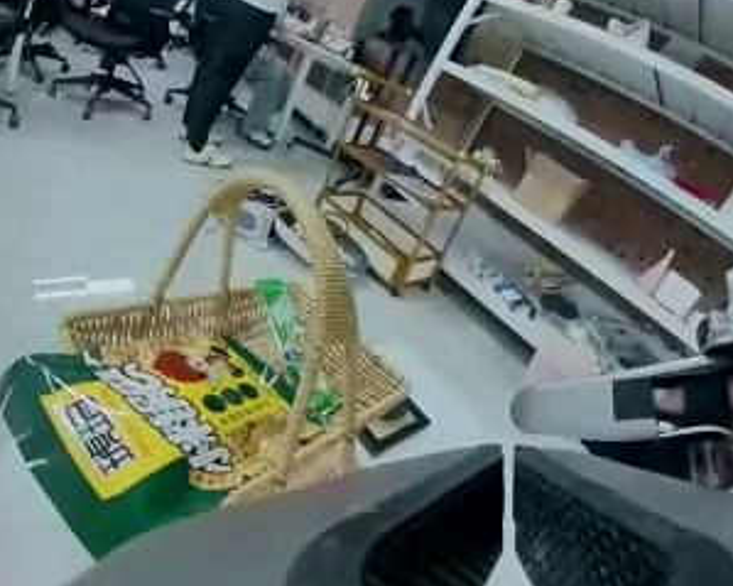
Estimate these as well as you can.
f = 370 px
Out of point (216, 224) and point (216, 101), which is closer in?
point (216, 224)

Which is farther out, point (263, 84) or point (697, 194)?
point (263, 84)

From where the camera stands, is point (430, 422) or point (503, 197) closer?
point (430, 422)

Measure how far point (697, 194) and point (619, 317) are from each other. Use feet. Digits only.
3.0

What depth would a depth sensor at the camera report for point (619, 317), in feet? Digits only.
5.4

